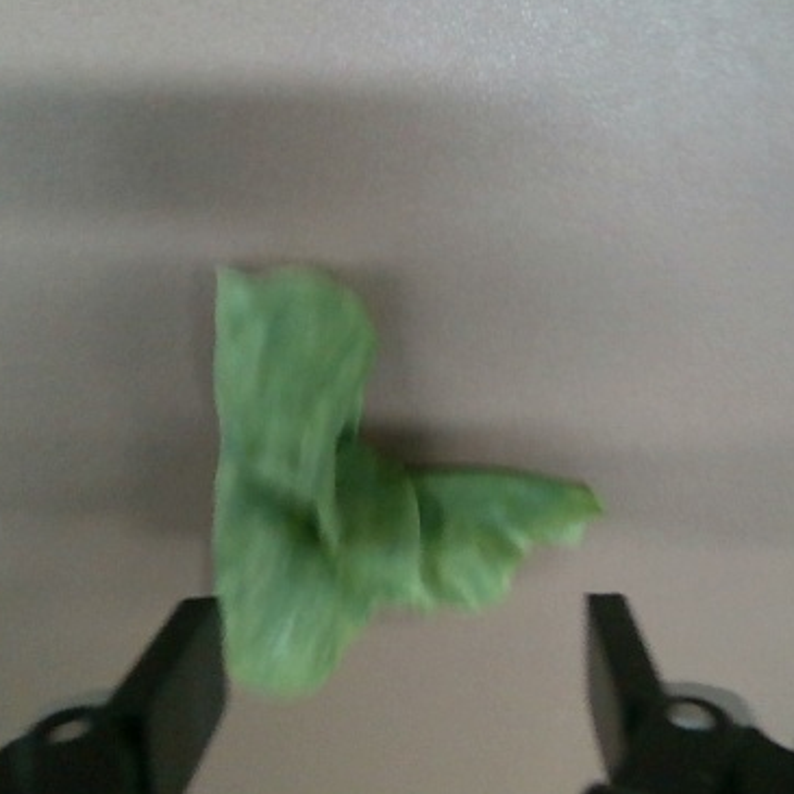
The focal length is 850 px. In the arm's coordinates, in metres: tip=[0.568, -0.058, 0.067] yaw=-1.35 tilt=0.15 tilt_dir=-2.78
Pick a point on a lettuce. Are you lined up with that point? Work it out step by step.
Lettuce: at (327, 488)
Where the gripper would land: (411, 484)
Gap right in the image ≈ -0.022 m
Gap up in the image ≈ 0.003 m
Image right, in the arm's axes = (cos(yaw), sin(yaw)) = (cos(-1.35), sin(-1.35)) = (0.219, -0.976)
Image up, in the arm's axes = (-sin(yaw), cos(yaw)) = (0.976, 0.219)
Move = gap right × image right + gap up × image up = -0.022 × (0.219, -0.976) + 0.003 × (0.976, 0.219) = (-0.002, 0.022) m
Goal = tip + move = (0.568, -0.058) + (-0.002, 0.022) = (0.566, -0.036) m
Length of the move = √((-0.002)² + 0.022²) = 0.022 m
Lined up (within 0.02 m)? 0.022 ≥ 0.02, so no
